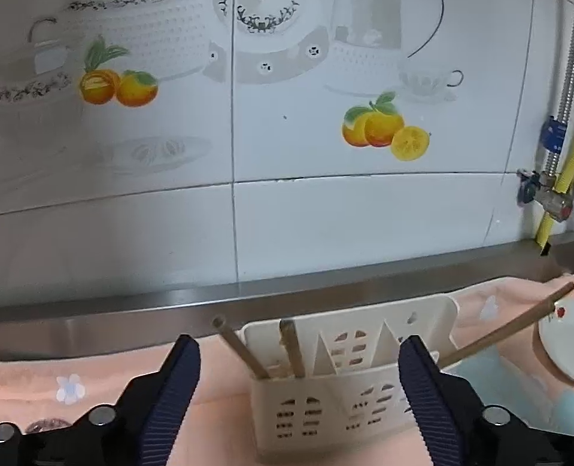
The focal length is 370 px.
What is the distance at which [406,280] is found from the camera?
0.407 metres

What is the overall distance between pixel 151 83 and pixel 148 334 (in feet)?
0.787

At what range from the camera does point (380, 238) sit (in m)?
0.398

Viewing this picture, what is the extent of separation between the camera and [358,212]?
0.373m

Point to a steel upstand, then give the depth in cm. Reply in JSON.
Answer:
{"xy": [176, 304], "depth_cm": 34.5}

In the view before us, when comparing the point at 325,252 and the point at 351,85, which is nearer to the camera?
the point at 351,85

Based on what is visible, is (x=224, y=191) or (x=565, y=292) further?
(x=224, y=191)

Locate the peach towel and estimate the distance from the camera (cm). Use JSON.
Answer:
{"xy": [15, 399], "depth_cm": 31.4}

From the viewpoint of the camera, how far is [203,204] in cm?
32.7

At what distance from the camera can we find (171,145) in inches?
11.50

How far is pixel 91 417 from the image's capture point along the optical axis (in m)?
0.072

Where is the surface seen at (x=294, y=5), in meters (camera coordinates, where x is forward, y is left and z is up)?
(0.258, -0.005, 0.184)

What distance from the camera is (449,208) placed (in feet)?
1.326

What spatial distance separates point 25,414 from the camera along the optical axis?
0.305 metres

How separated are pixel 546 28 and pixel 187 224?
18.36 inches

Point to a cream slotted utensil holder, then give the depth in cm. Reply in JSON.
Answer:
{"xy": [344, 399], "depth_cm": 26.3}

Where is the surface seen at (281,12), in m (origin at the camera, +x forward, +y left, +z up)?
(0.259, 0.006, 0.177)

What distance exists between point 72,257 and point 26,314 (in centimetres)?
9.0

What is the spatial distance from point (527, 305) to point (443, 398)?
51.5 centimetres

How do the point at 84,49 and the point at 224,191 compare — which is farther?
the point at 224,191
